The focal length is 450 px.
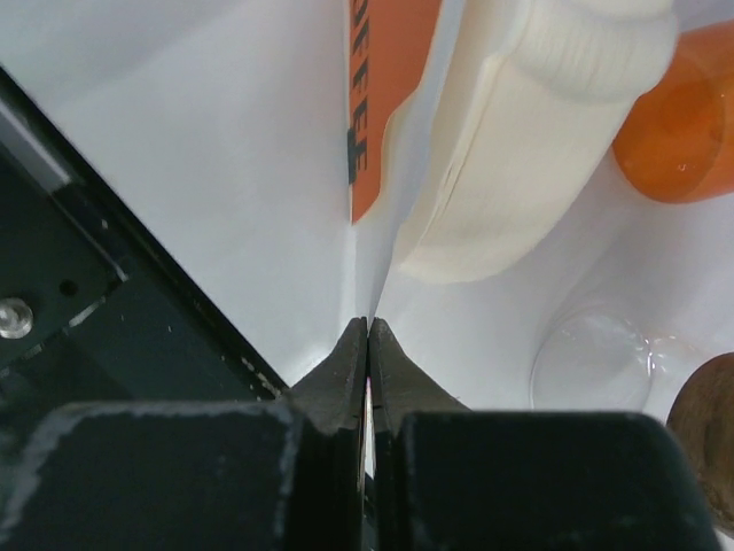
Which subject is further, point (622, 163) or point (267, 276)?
point (622, 163)

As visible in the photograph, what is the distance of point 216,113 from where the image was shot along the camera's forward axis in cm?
18.8

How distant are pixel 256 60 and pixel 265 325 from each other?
115mm

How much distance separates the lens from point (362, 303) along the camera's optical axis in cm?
21.2

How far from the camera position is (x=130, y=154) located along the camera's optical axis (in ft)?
0.592

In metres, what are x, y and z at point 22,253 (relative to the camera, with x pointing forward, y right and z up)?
(0.167, -0.132, 0.009)

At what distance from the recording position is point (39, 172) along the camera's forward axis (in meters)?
0.170

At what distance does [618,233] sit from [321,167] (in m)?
0.169

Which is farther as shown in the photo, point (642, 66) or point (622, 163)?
point (622, 163)

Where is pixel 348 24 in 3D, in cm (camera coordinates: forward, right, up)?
(19.8, -1.1, 11.2)

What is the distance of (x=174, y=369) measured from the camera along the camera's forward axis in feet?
0.617

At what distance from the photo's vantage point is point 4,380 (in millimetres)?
170

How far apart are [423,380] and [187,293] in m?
0.132

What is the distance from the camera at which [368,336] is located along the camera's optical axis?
0.125 metres

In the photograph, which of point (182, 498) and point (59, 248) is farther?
point (59, 248)

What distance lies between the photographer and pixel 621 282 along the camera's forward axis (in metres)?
0.251

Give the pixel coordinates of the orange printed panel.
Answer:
[390,92]

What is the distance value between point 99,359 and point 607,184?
261 millimetres
